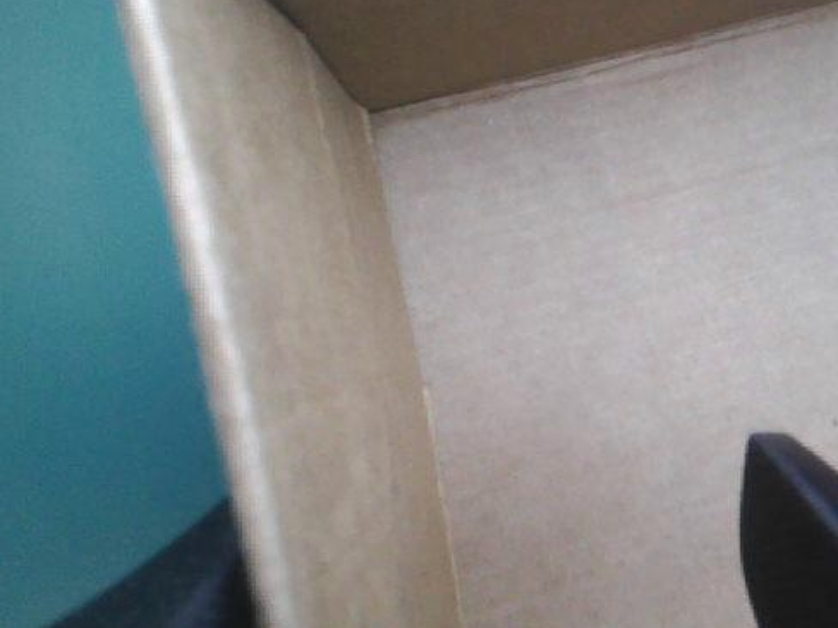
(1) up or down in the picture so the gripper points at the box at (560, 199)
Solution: Shift up, then it points at the box at (560, 199).
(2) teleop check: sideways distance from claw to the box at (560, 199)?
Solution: It's 0.6 cm to the right.
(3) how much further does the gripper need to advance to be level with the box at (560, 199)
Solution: 8.1 cm in the pointing direction.
